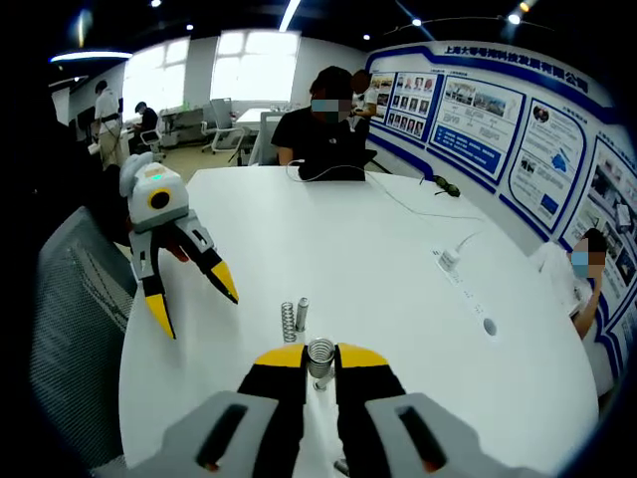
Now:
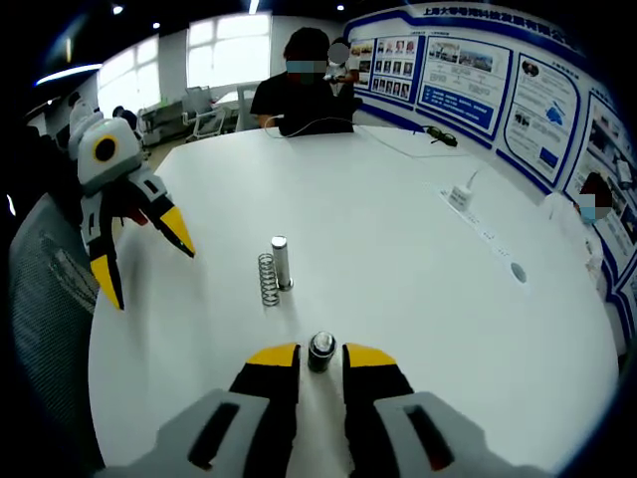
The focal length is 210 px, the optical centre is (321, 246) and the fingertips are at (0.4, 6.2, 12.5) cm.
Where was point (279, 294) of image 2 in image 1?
[296, 334]
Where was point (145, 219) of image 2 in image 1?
[186, 257]
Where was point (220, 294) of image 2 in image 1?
[250, 329]
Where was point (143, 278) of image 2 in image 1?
[179, 305]
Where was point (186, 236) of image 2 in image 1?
[232, 287]
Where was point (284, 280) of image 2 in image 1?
[300, 324]
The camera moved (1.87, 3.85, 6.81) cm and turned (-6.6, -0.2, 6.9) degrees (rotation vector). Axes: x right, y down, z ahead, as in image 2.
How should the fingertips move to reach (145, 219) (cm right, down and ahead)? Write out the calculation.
In image 1: (186, 257)
Lens distortion: too large to triangulate
Estimated depth ≈ 18.7 cm
Right of the camera ≈ -21.3 cm
Down from the camera ≈ -3.3 cm
From the fingertips = (right, down, depth) − fingertips = (-21.3, -3.3, 18.7) − (0.4, 6.2, 12.5) = (-21.7, -9.5, 6.2) cm
Would closing now pinch that exact spot? no
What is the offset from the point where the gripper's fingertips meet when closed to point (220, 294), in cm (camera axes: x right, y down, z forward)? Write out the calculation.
In image 1: (250, 329)
Lens distortion: too large to triangulate
Estimated depth ≈ 17.8 cm
Right of the camera ≈ -9.5 cm
Down from the camera ≈ 4.5 cm
From the fingertips = (right, down, depth) − fingertips = (-9.5, 4.5, 17.8) − (0.4, 6.2, 12.5) = (-9.9, -1.7, 5.3) cm
Would closing now pinch that exact spot? no
